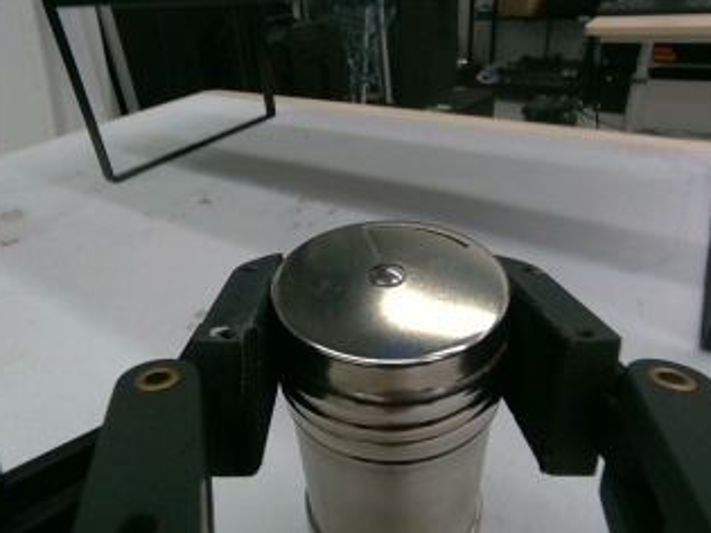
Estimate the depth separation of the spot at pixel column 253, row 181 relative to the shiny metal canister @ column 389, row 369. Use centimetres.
approx. 32.7 centimeters
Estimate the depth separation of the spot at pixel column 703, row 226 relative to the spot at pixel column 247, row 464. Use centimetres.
approx. 21.8 centimeters
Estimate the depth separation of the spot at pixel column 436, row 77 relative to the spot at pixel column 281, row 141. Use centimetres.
approx. 190.2 centimeters
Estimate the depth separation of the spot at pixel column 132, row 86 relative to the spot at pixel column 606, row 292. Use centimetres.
approx. 160.4 centimeters
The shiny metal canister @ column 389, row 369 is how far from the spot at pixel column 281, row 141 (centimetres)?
approx. 44.2 centimeters
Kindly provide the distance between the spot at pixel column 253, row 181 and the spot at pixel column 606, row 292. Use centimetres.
approx. 26.8 centimeters
